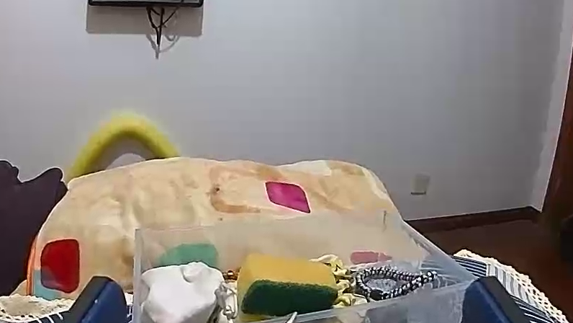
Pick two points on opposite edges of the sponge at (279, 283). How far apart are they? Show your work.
Actual size ≈ 6.6 cm
Endpoints: (237, 286), (334, 280)
Apparent size = √((334 − 237)² + (286 − 280)²) = 97 px
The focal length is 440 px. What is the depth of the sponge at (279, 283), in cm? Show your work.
Distance from the camera = focal length × actual size ÷ apparent size = 440 × 6.6 ÷ 97 = 29.9 cm
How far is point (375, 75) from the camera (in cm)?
177.2
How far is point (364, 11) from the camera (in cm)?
167.1
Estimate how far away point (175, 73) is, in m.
1.52
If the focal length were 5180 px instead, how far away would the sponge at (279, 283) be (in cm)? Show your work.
Distance from the camera = focal length × actual size ÷ apparent size = 5180 × 6.6 ÷ 97 = 352.5 cm
